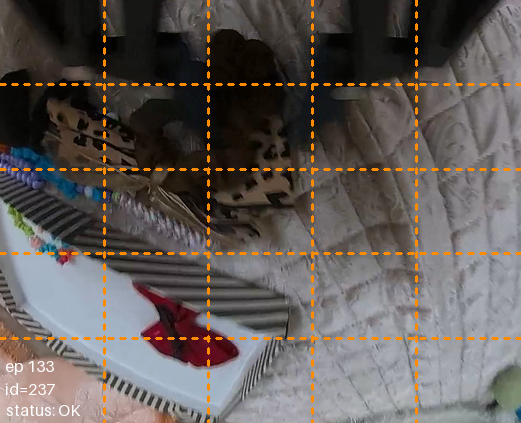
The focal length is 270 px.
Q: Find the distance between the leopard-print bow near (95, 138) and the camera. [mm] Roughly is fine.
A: Roughly 115mm
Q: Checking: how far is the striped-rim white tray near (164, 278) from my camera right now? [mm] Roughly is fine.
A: Roughly 150mm
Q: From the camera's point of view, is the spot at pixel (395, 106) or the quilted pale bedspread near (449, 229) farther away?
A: The quilted pale bedspread near (449, 229)
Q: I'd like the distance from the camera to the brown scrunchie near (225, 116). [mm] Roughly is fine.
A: Roughly 107mm
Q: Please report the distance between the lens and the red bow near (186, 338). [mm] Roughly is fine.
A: Roughly 186mm
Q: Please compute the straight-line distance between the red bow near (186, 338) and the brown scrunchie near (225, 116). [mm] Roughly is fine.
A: Roughly 164mm
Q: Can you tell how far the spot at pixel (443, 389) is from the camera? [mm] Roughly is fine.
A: Roughly 212mm
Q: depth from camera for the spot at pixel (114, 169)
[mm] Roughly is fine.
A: Roughly 120mm
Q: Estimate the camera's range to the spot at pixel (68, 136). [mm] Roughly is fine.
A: Roughly 111mm
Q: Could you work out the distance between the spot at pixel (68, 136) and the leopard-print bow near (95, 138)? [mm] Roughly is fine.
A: Roughly 17mm
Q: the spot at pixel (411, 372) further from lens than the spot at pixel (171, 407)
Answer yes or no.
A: No
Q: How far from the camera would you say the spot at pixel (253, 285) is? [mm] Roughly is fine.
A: Roughly 173mm
